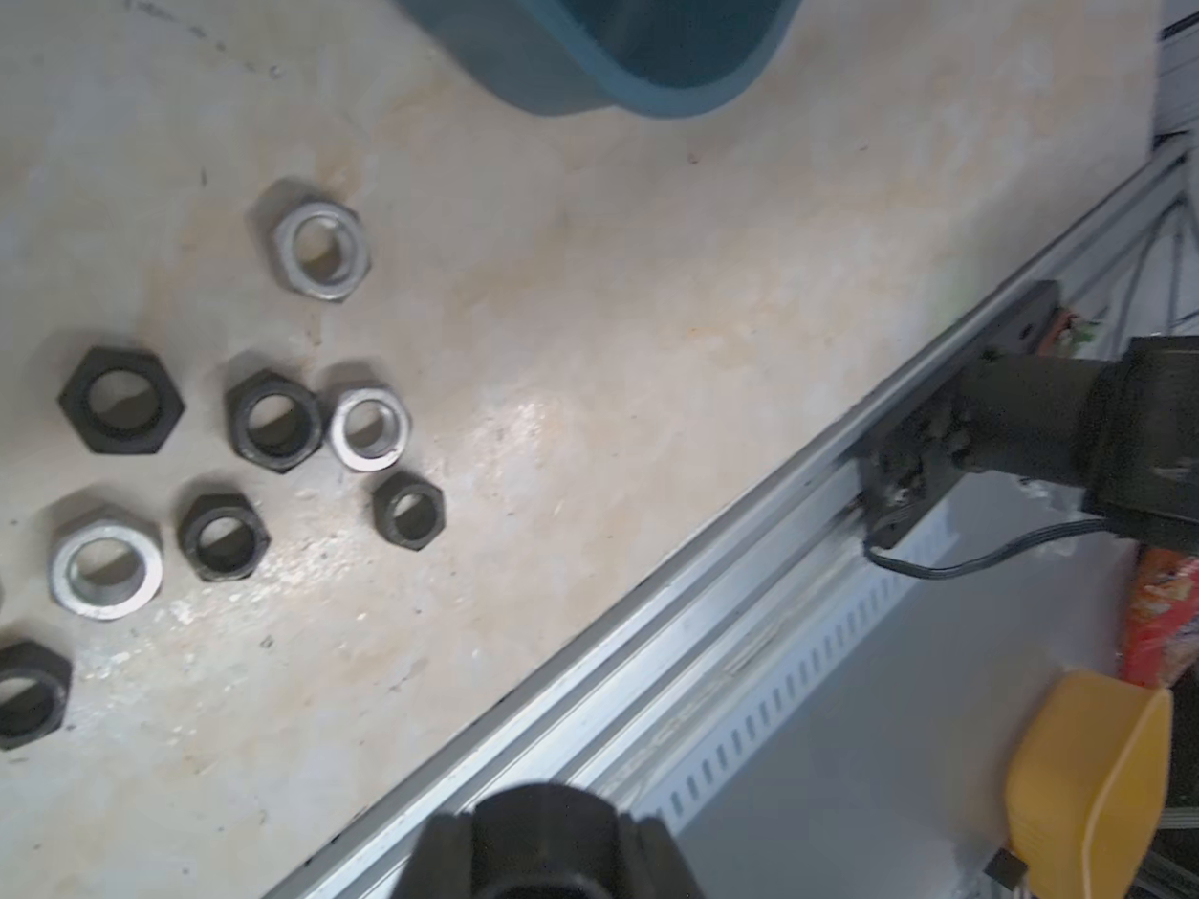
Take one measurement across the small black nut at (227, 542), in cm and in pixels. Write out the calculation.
Real size ≈ 2.4 cm
Edge pixels: (196, 499), (250, 575)
Apparent size = sqrt((250 - 196)^2 + (575 - 499)^2) = 93 px
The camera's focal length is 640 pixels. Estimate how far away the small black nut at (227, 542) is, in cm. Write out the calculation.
Depth = focal length * real size / apparent size = 640 * 2.4 / 93 = 16.5 cm
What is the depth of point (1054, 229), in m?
0.40
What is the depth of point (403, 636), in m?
0.22
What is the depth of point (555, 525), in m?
0.25
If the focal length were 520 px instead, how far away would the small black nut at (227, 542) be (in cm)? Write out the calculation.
Depth = focal length * real size / apparent size = 520 * 2.4 / 93 = 13.4 cm
